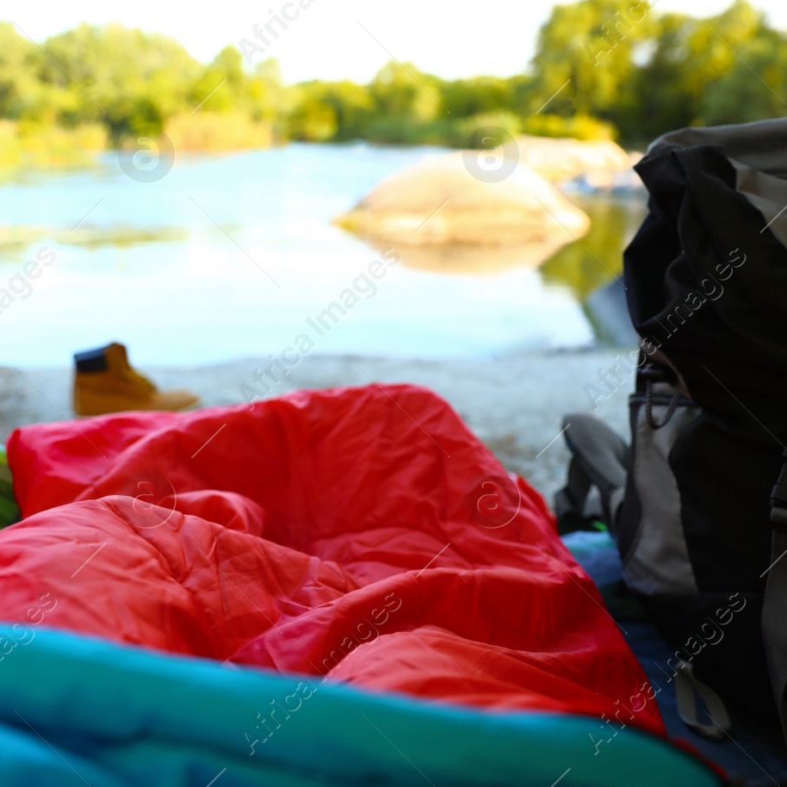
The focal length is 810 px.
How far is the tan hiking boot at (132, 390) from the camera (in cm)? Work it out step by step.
Edge pixels: (73, 405), (198, 397)
Real size ≈ 32.9 cm
Apparent size = sqrt((198 - 73)^2 + (405 - 397)^2) = 125 px
Distance from the camera = focal length * real size / apparent size = 810 * 32.9 / 125 = 213.2 cm
